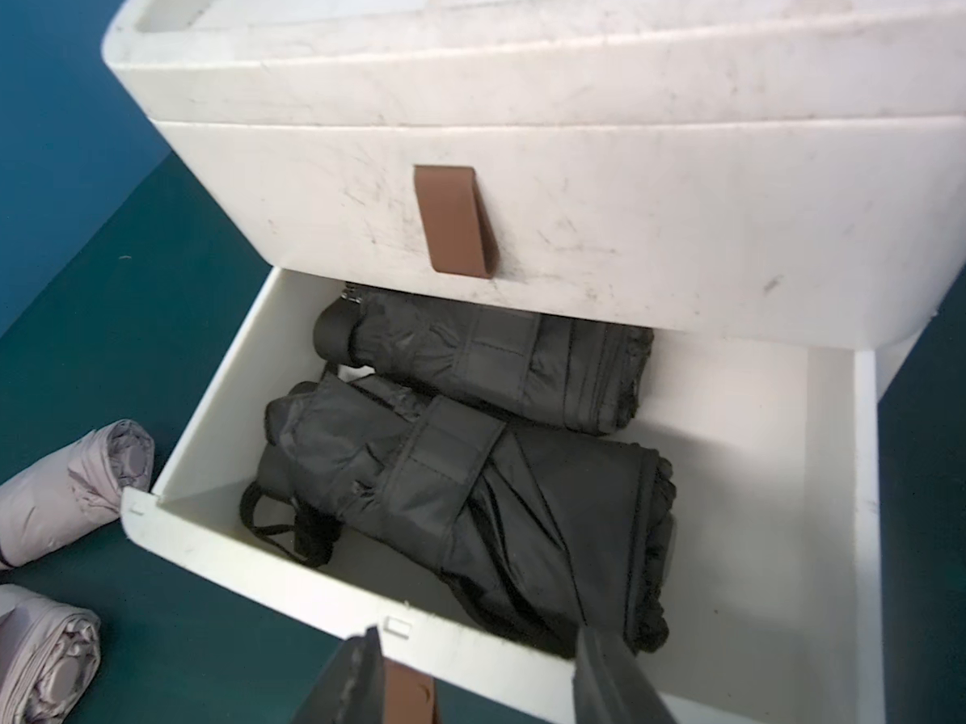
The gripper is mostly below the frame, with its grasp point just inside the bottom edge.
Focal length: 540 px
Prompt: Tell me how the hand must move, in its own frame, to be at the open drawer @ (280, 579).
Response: left: 64 millimeters; down: 54 millimeters; forward: 70 millimeters

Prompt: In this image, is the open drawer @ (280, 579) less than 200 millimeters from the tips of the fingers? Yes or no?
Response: yes

